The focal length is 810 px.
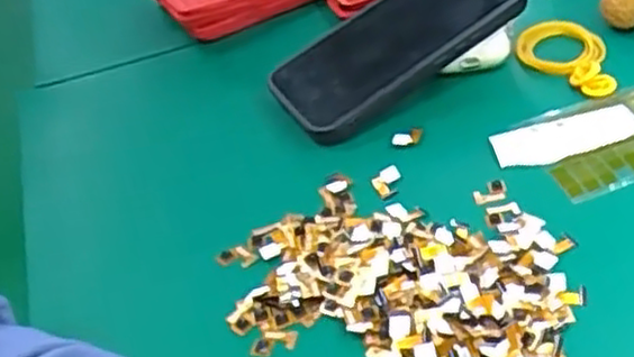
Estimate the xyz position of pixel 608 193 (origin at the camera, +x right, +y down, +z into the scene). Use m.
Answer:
(0.151, 0.008, 0.404)

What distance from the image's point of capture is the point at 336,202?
1.399ft

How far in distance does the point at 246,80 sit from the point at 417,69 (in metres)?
0.123

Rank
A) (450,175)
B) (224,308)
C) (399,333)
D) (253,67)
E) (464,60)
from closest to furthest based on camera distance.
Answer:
1. (399,333)
2. (224,308)
3. (450,175)
4. (464,60)
5. (253,67)

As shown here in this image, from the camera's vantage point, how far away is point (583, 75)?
466 millimetres

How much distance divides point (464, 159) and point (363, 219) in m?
0.072

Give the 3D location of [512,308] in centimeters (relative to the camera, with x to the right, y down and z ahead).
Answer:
(8.5, 5.7, 34.7)

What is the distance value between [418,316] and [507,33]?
0.235m

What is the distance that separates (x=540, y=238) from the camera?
0.379 metres

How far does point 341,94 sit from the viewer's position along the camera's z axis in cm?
47.7

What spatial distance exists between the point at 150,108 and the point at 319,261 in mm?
200

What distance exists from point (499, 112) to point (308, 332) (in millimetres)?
184

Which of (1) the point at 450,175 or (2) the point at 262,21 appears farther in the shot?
(2) the point at 262,21

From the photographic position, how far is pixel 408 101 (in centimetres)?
47.1

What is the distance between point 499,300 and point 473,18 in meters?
0.192

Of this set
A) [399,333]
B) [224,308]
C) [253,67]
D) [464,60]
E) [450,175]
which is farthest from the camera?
[253,67]

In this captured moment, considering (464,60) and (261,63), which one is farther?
(261,63)

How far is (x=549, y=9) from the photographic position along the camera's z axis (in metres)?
0.560

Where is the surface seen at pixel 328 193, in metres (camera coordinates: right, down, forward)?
(0.007, 0.008, 0.433)

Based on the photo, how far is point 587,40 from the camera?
1.637 ft

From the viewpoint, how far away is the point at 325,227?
41.0cm

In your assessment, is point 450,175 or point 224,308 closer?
point 224,308

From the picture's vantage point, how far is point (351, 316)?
0.363m
